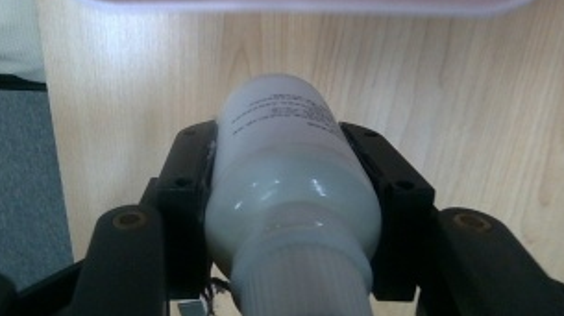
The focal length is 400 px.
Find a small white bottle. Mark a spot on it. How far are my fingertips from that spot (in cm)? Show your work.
Where the fingertips would meet: pixel (267, 161), depth ≈ 11.2 cm
Small white bottle: pixel (293, 222), depth ≈ 6.4 cm
Forward = object depth - fingertip depth = 6.4 - 11.2 = -4.8 cm
Right of the fingertips ≈ 0.0 cm
Down from the fingertips ≈ 0.7 cm
Distance = sqrt(forward^2 + right^2 + down^2) = sqrt((-4.8)^2 + 0.0^2 + 0.7^2) = 4.9 cm
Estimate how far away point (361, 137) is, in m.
0.096
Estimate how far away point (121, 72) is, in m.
0.257
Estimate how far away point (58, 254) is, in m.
1.061
